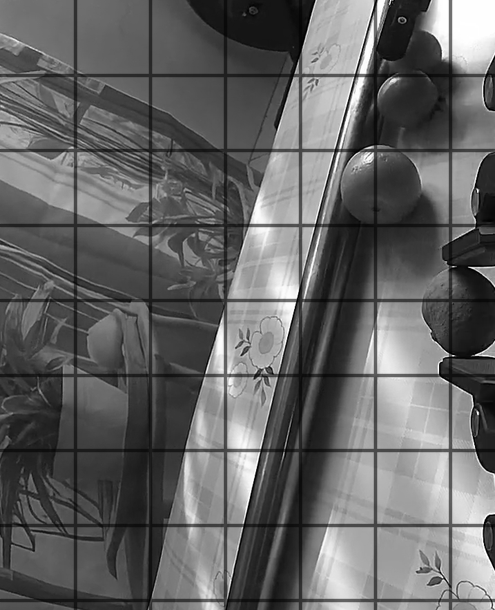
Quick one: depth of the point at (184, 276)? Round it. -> Approximately 83 centimetres
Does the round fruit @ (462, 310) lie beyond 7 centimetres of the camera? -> Yes
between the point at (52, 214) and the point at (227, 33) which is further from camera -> The point at (227, 33)
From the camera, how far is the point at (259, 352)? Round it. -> Approximately 38 centimetres
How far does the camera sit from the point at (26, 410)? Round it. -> Approximately 52 centimetres
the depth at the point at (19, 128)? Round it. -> Approximately 75 centimetres
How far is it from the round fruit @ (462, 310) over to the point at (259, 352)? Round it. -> Approximately 26 centimetres
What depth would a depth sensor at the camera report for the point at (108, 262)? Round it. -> Approximately 74 centimetres
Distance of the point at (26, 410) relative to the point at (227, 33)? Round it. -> Approximately 127 centimetres
